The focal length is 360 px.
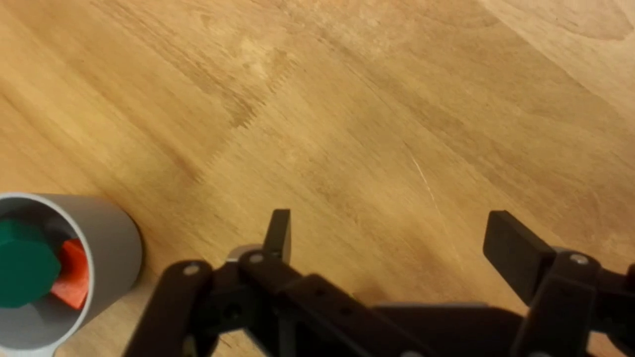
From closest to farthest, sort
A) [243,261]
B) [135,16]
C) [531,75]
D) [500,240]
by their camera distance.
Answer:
[243,261], [500,240], [531,75], [135,16]

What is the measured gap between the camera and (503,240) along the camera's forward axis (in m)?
0.145

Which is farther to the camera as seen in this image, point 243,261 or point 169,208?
point 169,208

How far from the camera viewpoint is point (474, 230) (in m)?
0.226

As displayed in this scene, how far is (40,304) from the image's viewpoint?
230mm

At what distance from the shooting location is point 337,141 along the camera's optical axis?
23.2 cm

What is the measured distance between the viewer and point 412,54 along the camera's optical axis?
225 mm

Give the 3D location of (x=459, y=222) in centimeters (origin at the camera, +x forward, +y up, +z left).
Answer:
(22.7, -2.6, -8.7)

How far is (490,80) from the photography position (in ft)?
0.726

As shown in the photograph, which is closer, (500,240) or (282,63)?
(500,240)

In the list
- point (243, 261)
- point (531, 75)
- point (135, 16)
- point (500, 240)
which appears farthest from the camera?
point (135, 16)

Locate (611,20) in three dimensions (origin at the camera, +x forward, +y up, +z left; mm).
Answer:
(214, 94, -171)

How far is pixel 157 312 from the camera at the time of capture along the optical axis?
0.090 metres

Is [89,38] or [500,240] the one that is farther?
[89,38]

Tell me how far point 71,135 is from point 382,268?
22.7 cm

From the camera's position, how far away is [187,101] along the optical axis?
0.787 feet

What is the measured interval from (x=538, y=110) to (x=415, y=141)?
75 millimetres

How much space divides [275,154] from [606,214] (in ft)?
0.672

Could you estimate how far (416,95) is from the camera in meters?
0.226

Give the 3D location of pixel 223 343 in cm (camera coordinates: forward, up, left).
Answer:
(24.4, -10.9, 6.4)

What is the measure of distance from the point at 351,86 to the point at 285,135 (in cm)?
5.2

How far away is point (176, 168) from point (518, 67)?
0.225 meters

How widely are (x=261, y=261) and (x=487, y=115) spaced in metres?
0.176
